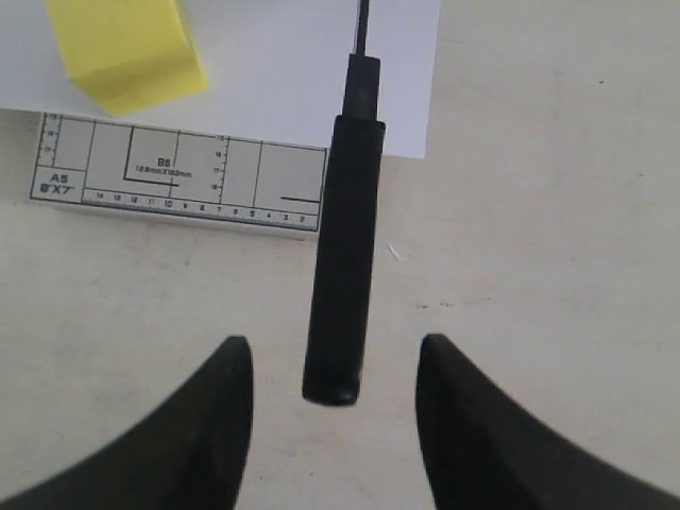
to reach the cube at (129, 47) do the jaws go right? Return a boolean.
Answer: False
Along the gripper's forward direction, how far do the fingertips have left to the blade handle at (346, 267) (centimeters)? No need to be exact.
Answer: Approximately 6 cm.
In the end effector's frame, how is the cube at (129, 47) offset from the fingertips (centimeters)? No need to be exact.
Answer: 10 cm left; 7 cm up; 18 cm forward.
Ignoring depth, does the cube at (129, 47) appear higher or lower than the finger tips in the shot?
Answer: Higher.
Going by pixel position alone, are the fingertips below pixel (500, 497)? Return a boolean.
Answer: False.
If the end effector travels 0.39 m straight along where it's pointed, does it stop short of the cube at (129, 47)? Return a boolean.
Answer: False
